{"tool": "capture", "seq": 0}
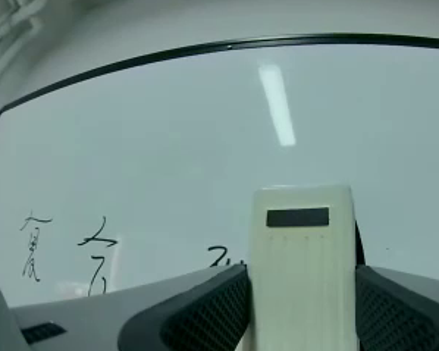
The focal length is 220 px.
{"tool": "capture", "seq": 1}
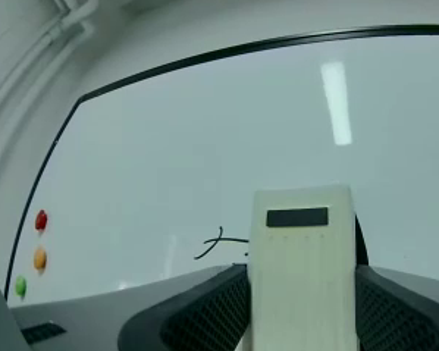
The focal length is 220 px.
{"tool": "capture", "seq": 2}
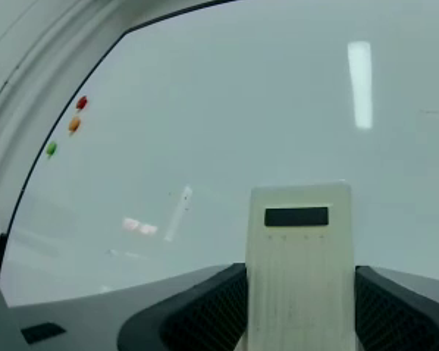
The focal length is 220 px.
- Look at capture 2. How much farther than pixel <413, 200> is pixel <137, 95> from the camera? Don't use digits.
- two hundred twenty-two millimetres
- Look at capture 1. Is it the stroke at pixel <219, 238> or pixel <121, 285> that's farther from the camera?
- pixel <121, 285>
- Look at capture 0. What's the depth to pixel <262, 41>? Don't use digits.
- two hundred twenty-one millimetres
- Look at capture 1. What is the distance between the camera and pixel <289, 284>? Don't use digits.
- one hundred millimetres
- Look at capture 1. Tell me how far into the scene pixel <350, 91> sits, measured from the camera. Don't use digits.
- one hundred forty-nine millimetres
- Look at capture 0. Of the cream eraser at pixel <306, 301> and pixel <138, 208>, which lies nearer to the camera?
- the cream eraser at pixel <306, 301>
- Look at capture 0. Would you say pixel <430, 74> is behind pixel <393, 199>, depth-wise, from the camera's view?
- yes
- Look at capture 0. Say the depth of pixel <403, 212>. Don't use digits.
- one hundred four millimetres
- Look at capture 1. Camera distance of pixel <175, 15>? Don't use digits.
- one thousand five hundred thirty-eight millimetres
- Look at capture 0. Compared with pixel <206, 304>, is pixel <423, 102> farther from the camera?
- yes
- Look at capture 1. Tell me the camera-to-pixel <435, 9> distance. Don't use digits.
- five hundred five millimetres
